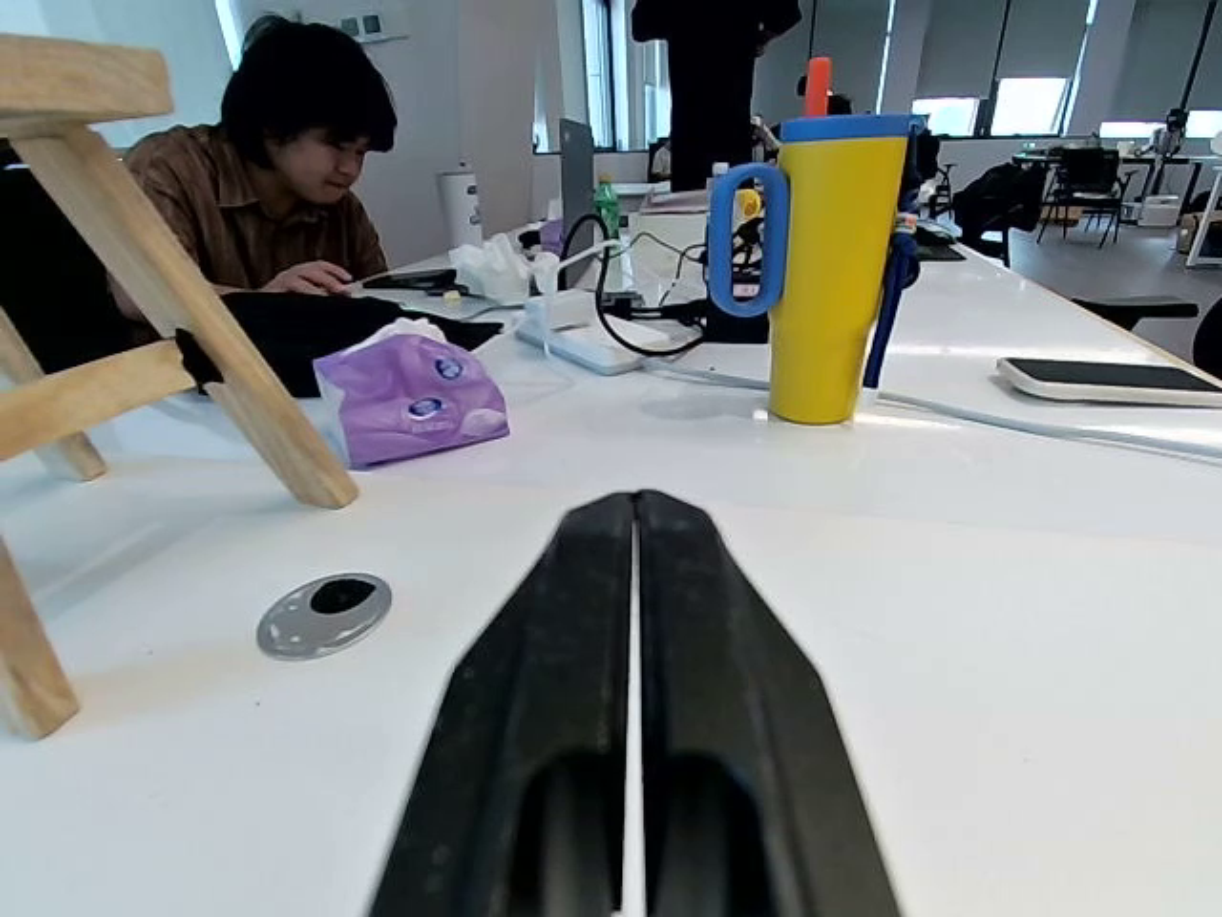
The width across the yellow tumbler works out to 121 millimeters.
Measured from the camera, the yellow tumbler is 377 millimeters away.
